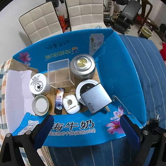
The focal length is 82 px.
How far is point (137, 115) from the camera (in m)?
0.142
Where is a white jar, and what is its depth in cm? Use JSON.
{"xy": [39, 83], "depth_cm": 21.8}
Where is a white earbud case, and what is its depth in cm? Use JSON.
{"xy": [71, 103], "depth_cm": 22.3}
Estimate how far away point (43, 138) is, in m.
0.076
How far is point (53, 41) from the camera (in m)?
0.183
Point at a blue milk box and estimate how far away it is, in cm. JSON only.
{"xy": [80, 127], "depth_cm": 17.4}
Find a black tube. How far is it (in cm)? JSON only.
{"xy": [59, 100], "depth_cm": 23.9}
